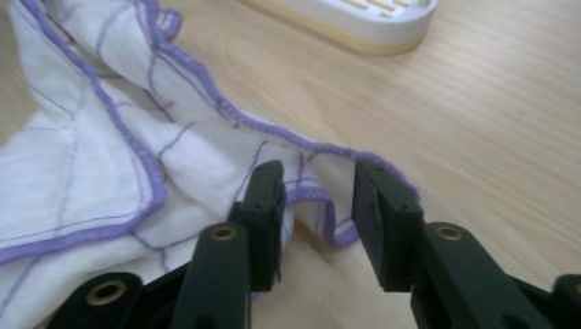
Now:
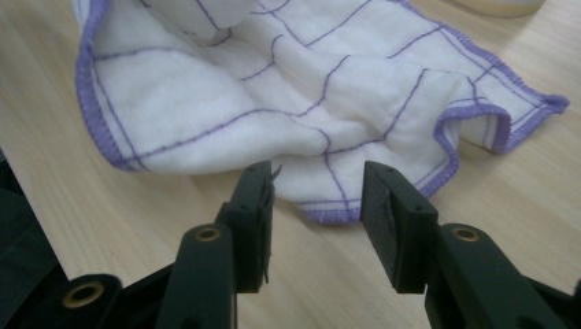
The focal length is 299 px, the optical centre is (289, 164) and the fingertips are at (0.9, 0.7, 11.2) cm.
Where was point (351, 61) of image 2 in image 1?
[189, 134]
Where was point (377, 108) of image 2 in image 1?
[213, 191]
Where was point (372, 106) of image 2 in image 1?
[206, 188]
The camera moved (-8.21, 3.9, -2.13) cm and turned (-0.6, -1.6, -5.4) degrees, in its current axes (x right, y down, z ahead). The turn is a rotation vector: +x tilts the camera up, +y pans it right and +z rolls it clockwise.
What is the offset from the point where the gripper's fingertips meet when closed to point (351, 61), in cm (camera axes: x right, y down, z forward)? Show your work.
Match in image 1: (189, 134)
Lens distortion: small
Without the rotation = (189, 134) rotated by (0.6, 1.6, 5.4) degrees = (201, 122)
Parallax in x = 201 − 351 = -150 px
Pixels from centre = 201 − 289 = -88 px
Depth = (focal length × move right − pixels from centre × move ahead) / parallax = (299 × (-8.21) − (-88) × (-2.13)) / (-150) = (-2454.79 − 187.44) / (-150) = -2642.23 / (-150) = 17.6 cm
Right of the camera = (x − centre x) × depth / focal length = (351 − 289) × 17.6 / 299 = 3.6 cm
Down from the camera = (y − centre y) × depth / focal length = (61 − 164) × 17.6 / 299 = -6.1 cm
Offset = (right, down, depth) − fingertips = (3.6, -6.1, 17.6) − (0.9, 0.7, 11.2) = (2.7, -6.8, 6.4) cm
Would the fingertips close on that exact spot? no
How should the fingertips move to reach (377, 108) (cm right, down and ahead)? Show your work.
Match in image 1: (213, 191)
Lens distortion: small
Without the rotation = (213, 191) rotated by (0.6, 1.6, 5.4) degrees = (220, 181)
Parallax in x = 220 − 377 = -157 px
Pixels from centre = 220 − 289 = -69 px
Depth = (focal length × move right − pixels from centre × move ahead) / parallax = (299 × (-8.21) − (-69) × (-2.13)) / (-157) = (-2454.79 − 146.97) / (-157) = -2601.76 / (-157) = 16.6 cm
Right of the camera = (x − centre x) × depth / focal length = (377 − 289) × 16.6 / 299 = 4.9 cm
Down from the camera = (y − centre y) × depth / focal length = (108 − 164) × 16.6 / 299 = -3.1 cm
Offset = (right, down, depth) − fingertips = (4.9, -3.1, 16.6) − (0.9, 0.7, 11.2) = (4.0, -3.8, 5.4) cm
Would the fingertips close on that exact spot? no
